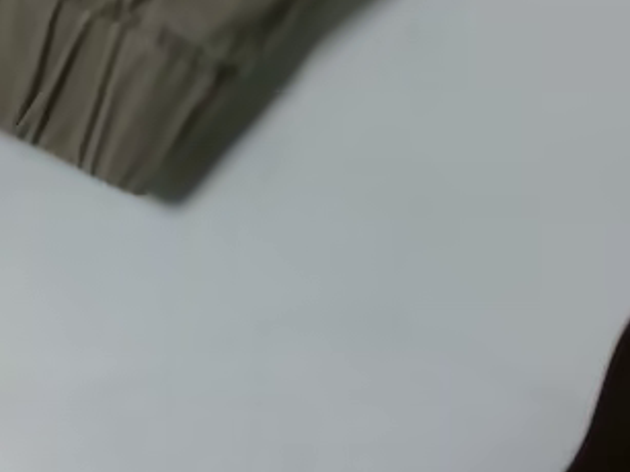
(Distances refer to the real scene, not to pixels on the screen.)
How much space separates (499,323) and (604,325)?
0.027 metres

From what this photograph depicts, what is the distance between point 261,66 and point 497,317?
93mm

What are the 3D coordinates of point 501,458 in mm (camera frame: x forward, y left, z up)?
(315, -46, -55)

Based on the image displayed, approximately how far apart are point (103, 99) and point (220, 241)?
0.053 meters

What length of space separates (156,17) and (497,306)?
11.5 cm

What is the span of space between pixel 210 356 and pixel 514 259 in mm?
84

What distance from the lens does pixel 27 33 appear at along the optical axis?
302 millimetres

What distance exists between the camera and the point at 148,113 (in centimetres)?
30.2

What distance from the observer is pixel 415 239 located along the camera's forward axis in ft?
1.090

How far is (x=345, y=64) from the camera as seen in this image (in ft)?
1.134

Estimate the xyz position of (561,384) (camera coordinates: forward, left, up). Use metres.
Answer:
(0.321, -0.062, -0.038)

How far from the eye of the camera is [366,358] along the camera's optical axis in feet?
1.060

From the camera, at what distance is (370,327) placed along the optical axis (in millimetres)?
326

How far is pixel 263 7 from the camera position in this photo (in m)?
0.309

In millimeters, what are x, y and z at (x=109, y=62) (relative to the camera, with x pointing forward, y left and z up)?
(301, 50, 42)

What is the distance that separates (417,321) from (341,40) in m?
0.082

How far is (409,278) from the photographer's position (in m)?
0.329

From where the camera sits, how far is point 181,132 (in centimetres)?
30.6
